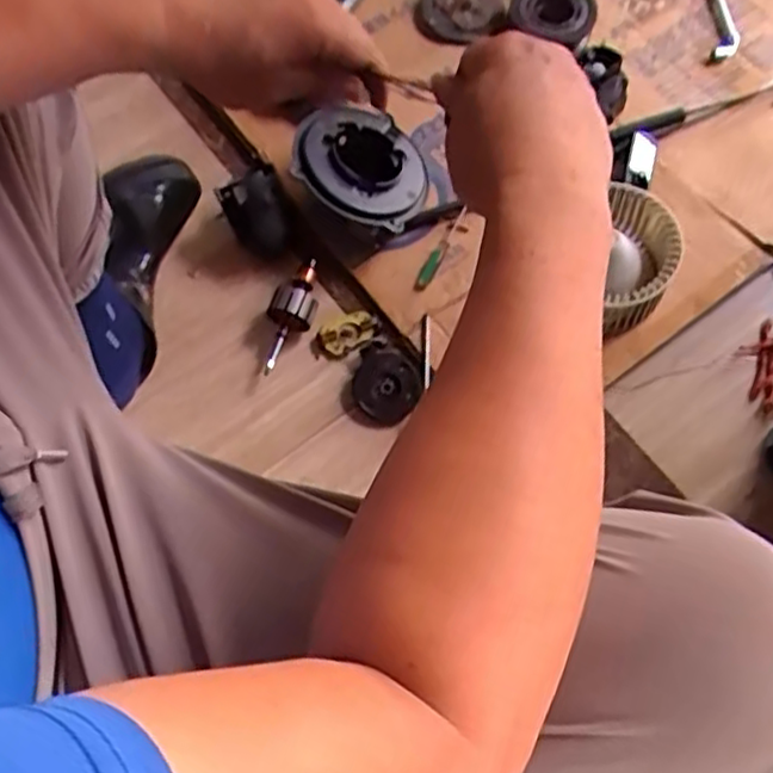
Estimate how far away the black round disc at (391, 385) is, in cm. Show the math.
Edge pixels: (386, 345), (386, 427)
Physical size ≈ 8.2 cm
Apparent size = 427 − 345 = 82 px
Focal length ≈ 790 px
Distance = focal length × physical size ÷ apparent size = 790 × 8.2 ÷ 82 = 79.0 cm
